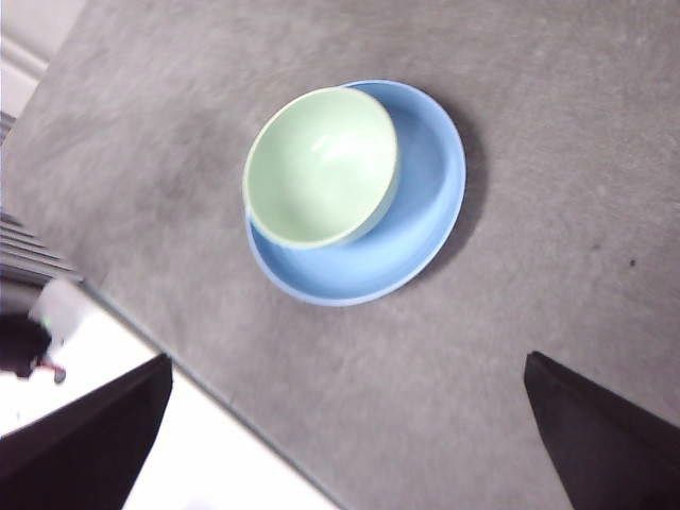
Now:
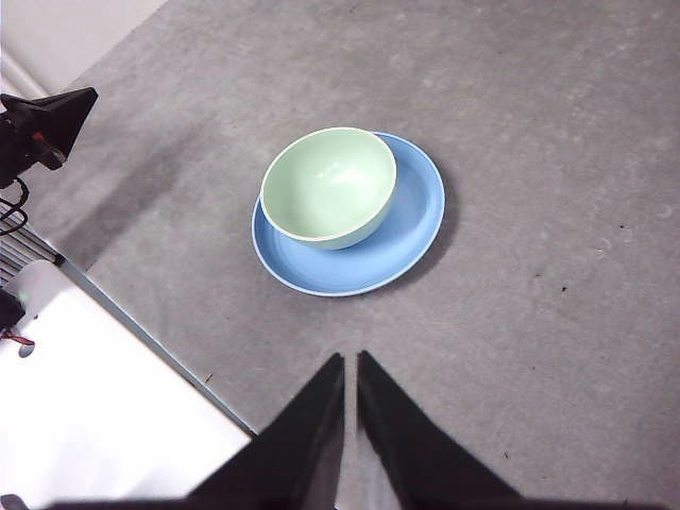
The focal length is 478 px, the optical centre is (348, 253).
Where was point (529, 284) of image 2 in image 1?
[586, 260]
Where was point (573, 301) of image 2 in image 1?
[645, 278]
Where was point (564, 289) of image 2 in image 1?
[633, 263]
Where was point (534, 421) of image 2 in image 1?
hidden
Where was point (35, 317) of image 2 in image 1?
[61, 341]
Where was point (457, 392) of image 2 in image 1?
[503, 406]
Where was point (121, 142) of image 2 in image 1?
[106, 134]
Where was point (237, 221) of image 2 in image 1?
[235, 213]
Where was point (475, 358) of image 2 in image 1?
[522, 363]
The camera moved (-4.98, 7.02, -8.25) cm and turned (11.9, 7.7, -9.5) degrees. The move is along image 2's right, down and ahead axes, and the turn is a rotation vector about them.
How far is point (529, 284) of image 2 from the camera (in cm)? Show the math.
In image 1: (586, 260)
Lens distortion: small
With the camera's turn undone = (586, 260) rotated by (-11.9, -7.7, 9.5) degrees = (504, 391)
Disparity in y = 391 - 284 = 107 px
Pixels from centre = 391 - 253 = 138 px
Depth = (focal length · move down - pixels from centre · move ahead) / disparity = (478 · 7.02 - 138 · (-8.25)) / 107 = (3355.56 - (-1138.5)) / 107 = 4494.06 / 107 = 42.0 cm
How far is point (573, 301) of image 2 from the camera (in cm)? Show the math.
In image 1: (645, 278)
Lens distortion: small
With the camera's turn undone = (645, 278) rotated by (-11.9, -7.7, 9.5) degrees = (557, 417)
Disparity in y = 417 - 301 = 116 px
Pixels from centre = 417 - 253 = 164 px
Depth = (focal length · move down - pixels from centre · move ahead) / disparity = (478 · 7.02 - 164 · (-8.25)) / 116 = (3355.56 - (-1353)) / 116 = 4708.56 / 116 = 40.6 cm
